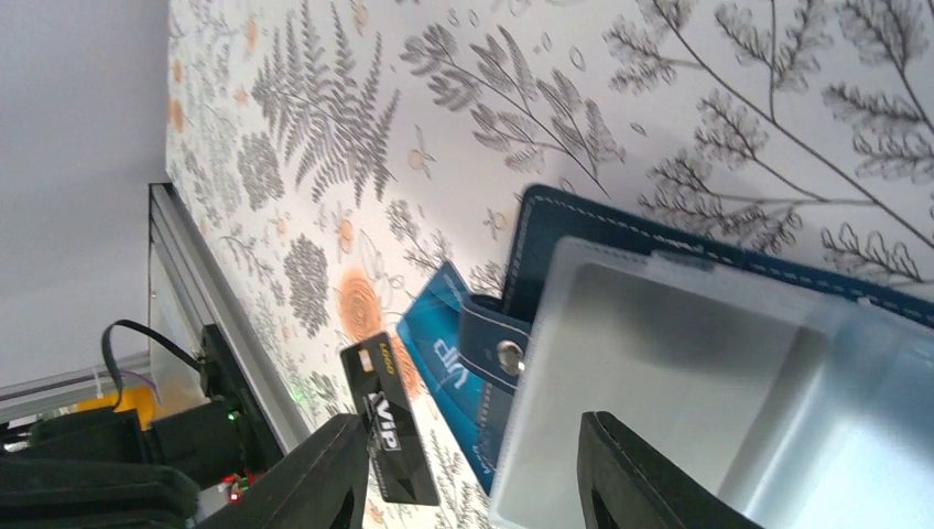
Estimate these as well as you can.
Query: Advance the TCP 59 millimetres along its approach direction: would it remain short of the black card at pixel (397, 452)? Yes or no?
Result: yes
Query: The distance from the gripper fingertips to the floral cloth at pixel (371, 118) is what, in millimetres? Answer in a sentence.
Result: The gap from the gripper tips to the floral cloth at pixel (371, 118) is around 164 millimetres.
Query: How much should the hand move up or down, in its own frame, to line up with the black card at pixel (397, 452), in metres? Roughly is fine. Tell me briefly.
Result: It's 0.12 metres down.
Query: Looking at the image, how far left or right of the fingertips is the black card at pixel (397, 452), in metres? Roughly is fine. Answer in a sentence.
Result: The left/right displacement of the black card at pixel (397, 452) relative to the tool tip is 0.04 metres to the left.
